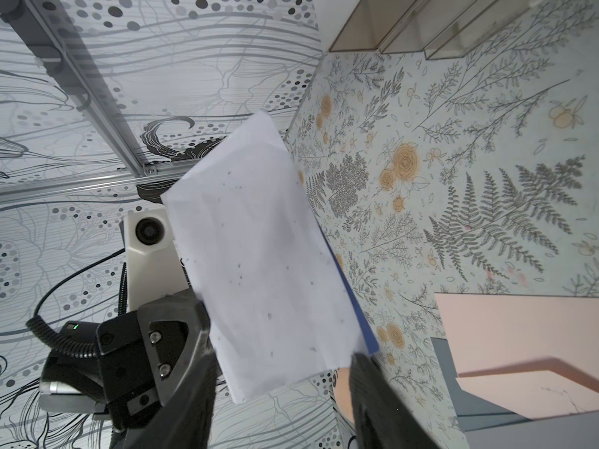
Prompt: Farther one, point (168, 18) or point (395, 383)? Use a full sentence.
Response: Of point (168, 18) and point (395, 383), the one with the larger depth is point (395, 383).

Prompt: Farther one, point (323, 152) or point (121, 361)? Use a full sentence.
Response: Of point (323, 152) and point (121, 361), the one with the larger depth is point (323, 152).

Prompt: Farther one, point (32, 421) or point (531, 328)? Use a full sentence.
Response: Of point (32, 421) and point (531, 328), the one with the larger depth is point (32, 421).

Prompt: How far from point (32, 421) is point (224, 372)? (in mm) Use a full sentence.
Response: As the crow flies, point (224, 372) to point (32, 421) is 820 millimeters.

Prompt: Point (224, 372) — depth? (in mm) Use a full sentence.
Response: The distance from the camera to point (224, 372) is 129 millimeters.

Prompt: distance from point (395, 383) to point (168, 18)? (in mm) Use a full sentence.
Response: The real-world distance between point (395, 383) and point (168, 18) is approximately 663 millimeters.

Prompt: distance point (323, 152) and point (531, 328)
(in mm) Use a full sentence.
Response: A straight line from point (323, 152) to point (531, 328) would be 406 millimeters long.

